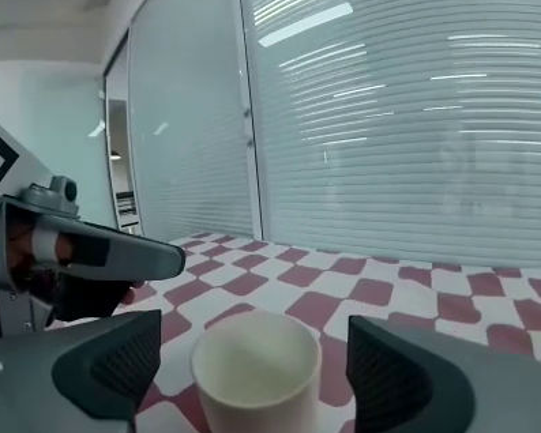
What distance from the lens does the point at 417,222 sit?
44.8 centimetres

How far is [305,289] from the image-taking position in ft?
1.323

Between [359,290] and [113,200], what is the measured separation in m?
2.831

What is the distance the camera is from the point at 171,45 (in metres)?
0.883

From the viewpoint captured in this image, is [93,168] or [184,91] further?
[93,168]

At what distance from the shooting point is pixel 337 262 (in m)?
0.516

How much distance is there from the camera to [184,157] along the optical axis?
3.119ft

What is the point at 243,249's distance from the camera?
657mm

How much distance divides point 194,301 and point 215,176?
1.883 feet

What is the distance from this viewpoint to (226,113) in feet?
2.399

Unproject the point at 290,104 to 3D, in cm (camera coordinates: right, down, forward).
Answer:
(6.4, -33.8, 58.0)

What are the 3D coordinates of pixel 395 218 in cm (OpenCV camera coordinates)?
(31.3, 0.4, 47.8)

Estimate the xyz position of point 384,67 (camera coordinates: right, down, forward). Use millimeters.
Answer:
(286, -366, 415)

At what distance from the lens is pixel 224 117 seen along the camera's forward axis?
29.28 inches

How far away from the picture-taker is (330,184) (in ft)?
1.843

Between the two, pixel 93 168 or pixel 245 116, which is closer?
pixel 245 116

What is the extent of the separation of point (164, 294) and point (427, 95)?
0.742m

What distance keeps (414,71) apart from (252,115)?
0.490 meters

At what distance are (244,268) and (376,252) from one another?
35.3 cm

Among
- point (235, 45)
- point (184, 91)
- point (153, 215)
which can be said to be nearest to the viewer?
point (235, 45)

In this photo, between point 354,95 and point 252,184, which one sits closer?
point 354,95

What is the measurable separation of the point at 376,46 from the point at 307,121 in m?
0.275

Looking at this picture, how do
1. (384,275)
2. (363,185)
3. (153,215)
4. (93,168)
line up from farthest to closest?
1. (93,168)
2. (153,215)
3. (363,185)
4. (384,275)
